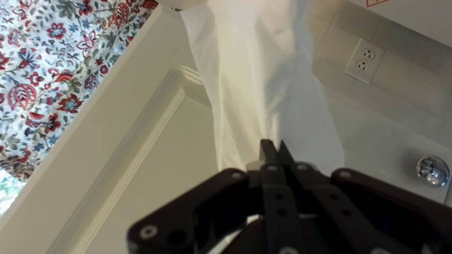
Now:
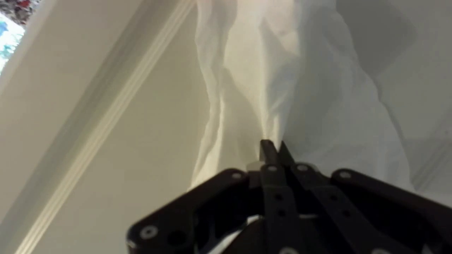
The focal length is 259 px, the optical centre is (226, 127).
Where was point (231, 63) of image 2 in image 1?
hidden
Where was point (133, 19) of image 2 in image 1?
[93, 189]
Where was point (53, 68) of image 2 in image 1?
[29, 233]
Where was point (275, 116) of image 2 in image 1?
moved
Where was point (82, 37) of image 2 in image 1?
[54, 206]
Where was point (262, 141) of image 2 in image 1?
moved
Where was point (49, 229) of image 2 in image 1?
out of view
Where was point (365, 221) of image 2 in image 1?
on the gripper
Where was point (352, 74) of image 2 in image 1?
hidden
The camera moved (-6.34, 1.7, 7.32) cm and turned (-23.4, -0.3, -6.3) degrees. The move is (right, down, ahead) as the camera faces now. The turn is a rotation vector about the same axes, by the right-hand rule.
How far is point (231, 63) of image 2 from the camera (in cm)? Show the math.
Same point in image 1: hidden, so can't triangulate
Estimated depth ≈ 17.8 cm
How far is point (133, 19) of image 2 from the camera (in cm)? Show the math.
Same point in image 1: (93, 189)
Lens distortion: small
With the camera's turn undone = (93, 189) rotated by (23.4, 0.3, 6.3) degrees = (95, 67)
Disparity in y = 67 - 19 = 48 px
Pixels from centre = 67 - 127 = -60 px
Depth = (focal length * move down - pixels from centre * move ahead) / disparity = (259 * 1.7 - (-60) * 7.32) / 48 = (440.3 - (-439.2)) / 48 = 879.5 / 48 = 18.3 cm
